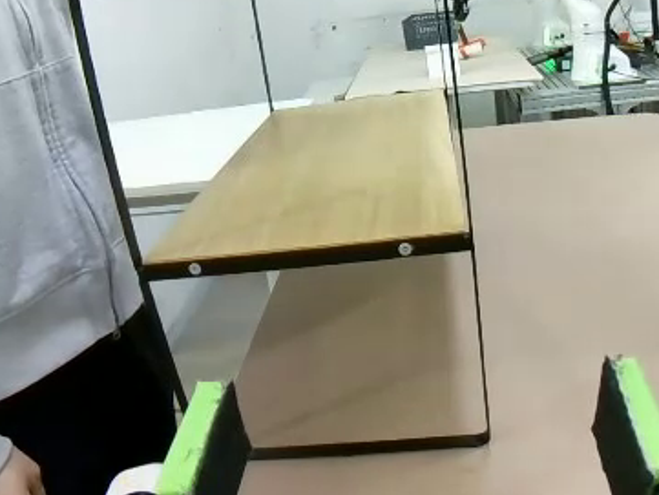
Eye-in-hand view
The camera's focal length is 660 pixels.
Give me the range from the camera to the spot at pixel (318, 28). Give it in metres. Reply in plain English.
Measured from the camera, the spot at pixel (318, 28) is 3.534 m away.
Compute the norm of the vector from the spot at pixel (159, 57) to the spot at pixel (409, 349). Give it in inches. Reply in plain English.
The distance separating the spot at pixel (159, 57) and the spot at pixel (409, 349) is roughly 96.1 in.
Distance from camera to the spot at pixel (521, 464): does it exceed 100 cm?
No.
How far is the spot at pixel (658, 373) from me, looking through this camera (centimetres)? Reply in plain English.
From where the picture was taken, the spot at pixel (658, 373) is about 45.7 cm away.
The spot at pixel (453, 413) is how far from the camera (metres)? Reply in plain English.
From where the picture was taken, the spot at pixel (453, 413) is about 0.469 m away.
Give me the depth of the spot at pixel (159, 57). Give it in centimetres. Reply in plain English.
Seen from the camera, the spot at pixel (159, 57) lies at a depth of 268.7 cm.
